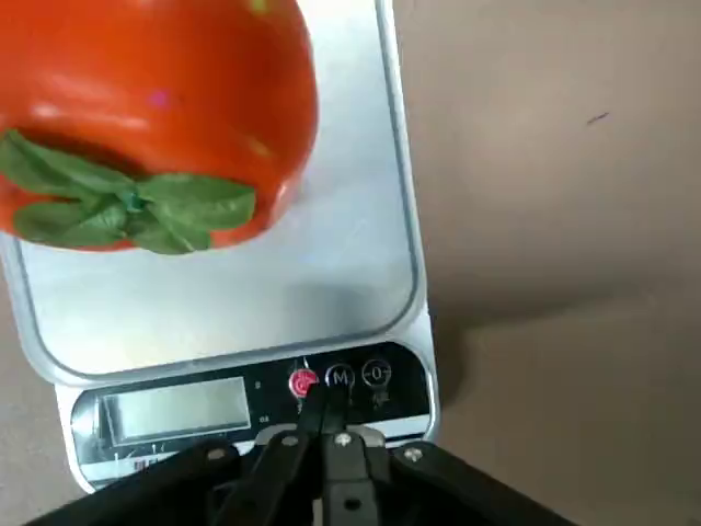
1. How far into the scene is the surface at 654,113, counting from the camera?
The camera is separated from the surface at 654,113 by 7.5 inches.
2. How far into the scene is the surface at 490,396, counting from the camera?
In this image, the depth of the surface at 490,396 is roughly 7.6 inches.
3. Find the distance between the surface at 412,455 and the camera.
From where the picture was taken, the surface at 412,455 is about 4.0 inches away.
